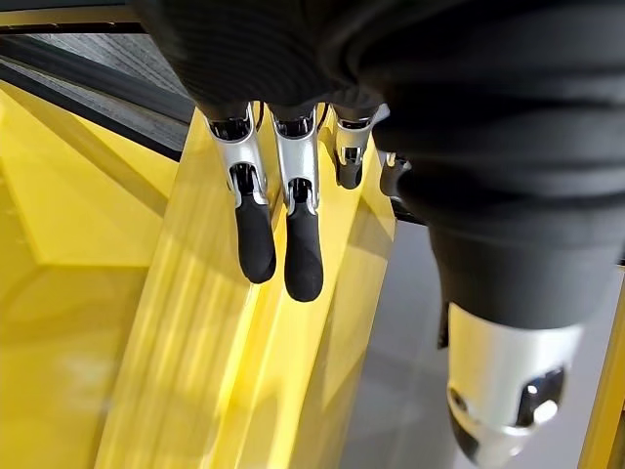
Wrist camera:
> What's the depth to the spot at (277, 51)?
~0.067 m.
> 0.2 m: is the spot at (262, 77) farther than that from the camera?
No.
> Check if the spot at (208, 158) is closer to camera than the spot at (25, 157).
Yes.
> From where this photo was taken, how far away is the spot at (256, 404)?
~0.141 m.
